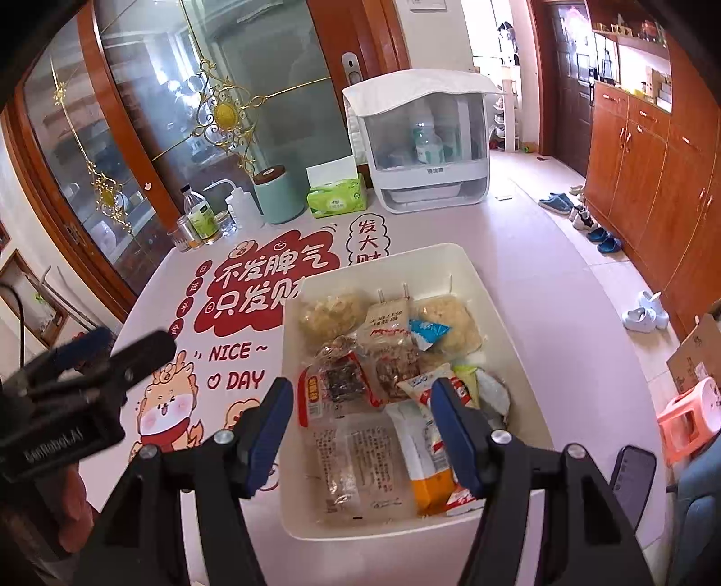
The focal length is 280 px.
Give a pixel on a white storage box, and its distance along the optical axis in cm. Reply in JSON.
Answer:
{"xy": [428, 180], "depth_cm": 48.8}

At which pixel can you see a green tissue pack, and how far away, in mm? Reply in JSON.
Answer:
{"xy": [336, 199], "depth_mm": 595}

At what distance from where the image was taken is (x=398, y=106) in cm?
37.7

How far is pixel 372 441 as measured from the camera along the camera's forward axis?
9.51 inches

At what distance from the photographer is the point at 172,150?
1.883 ft

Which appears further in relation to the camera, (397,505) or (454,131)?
(454,131)

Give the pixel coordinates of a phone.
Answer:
(636, 478)

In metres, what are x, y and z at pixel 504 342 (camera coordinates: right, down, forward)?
(0.147, 0.033, 0.255)

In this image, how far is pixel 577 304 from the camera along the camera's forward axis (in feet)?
1.09

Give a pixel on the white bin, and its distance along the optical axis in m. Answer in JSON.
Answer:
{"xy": [469, 271], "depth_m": 0.326}

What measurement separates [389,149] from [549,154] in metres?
3.03

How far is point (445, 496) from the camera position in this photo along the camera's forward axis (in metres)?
0.21

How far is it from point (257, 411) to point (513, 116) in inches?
130.82

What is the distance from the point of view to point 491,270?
1.374 ft

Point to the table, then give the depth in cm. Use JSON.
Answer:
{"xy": [532, 289], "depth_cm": 37.4}

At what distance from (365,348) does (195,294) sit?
19.23 inches

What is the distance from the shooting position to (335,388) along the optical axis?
29.2 cm

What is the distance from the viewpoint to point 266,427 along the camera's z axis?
88 millimetres

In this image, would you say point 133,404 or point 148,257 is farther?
point 148,257

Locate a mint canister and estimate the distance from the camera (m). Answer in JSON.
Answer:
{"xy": [277, 194], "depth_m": 0.614}

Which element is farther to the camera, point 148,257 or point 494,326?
point 148,257

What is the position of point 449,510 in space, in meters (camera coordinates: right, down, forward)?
(0.076, 0.173, 0.182)

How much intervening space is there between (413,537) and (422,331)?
0.23 metres
